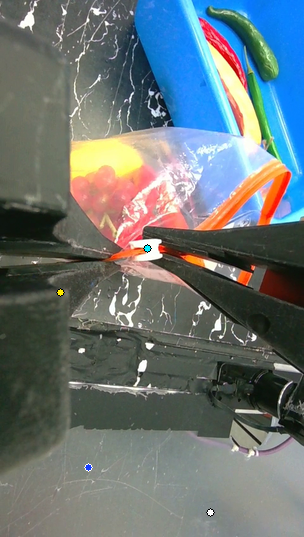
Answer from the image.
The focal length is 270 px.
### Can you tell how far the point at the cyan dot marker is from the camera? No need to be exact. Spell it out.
fourteen centimetres

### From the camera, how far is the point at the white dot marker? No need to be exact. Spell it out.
forty-two centimetres

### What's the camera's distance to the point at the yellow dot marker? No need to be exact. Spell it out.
three centimetres

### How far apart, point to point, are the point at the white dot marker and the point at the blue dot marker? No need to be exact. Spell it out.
twenty-two centimetres

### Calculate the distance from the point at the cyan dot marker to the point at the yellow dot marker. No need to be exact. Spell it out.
ten centimetres

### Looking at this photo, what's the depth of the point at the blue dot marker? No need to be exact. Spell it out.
thirty-four centimetres

